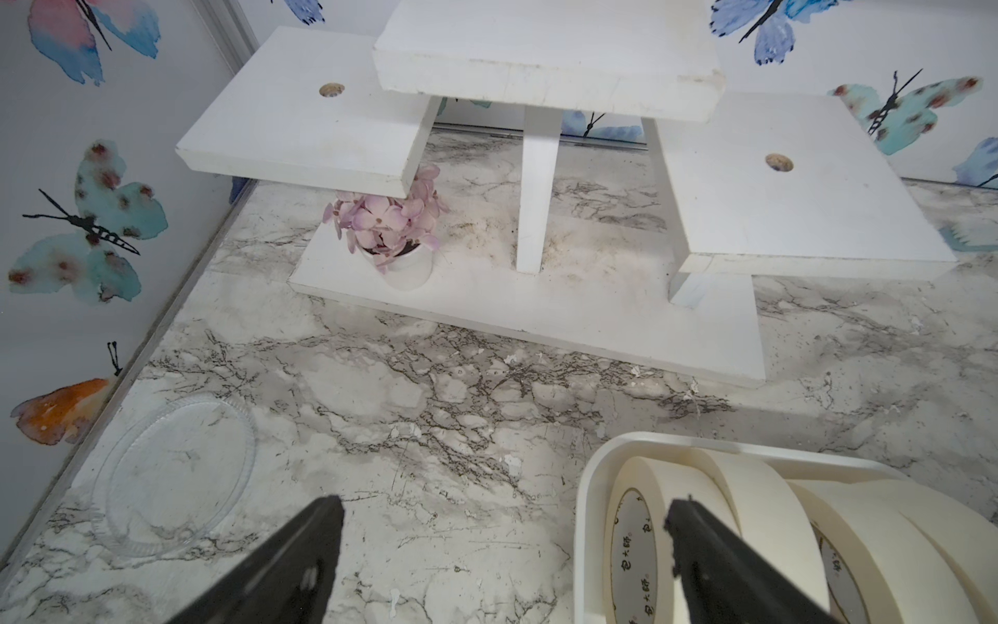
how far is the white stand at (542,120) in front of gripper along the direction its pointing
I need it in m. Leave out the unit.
0.195

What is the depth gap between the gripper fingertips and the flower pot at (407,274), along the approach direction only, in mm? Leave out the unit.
240

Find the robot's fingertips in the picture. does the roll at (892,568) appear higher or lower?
lower

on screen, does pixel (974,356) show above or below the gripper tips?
above

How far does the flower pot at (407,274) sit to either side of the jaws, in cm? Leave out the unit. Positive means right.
-8.8

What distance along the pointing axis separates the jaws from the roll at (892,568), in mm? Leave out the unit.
37

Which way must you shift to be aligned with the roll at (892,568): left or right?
right

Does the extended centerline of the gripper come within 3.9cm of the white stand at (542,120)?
no

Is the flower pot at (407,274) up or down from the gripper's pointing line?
down

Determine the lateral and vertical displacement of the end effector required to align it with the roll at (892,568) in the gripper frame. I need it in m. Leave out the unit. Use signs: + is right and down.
[0.188, 0.089]

